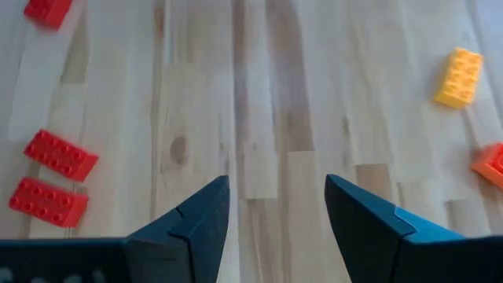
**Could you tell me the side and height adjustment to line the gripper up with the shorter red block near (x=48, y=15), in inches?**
left 10.5in and up 3.7in

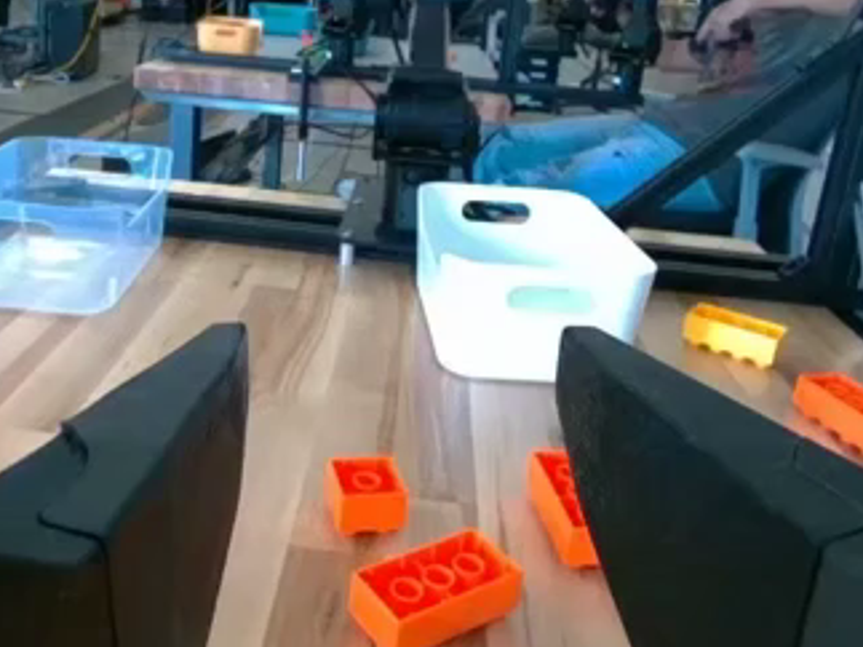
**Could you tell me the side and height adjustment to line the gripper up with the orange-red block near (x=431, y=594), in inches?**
right 1.0in and down 8.1in

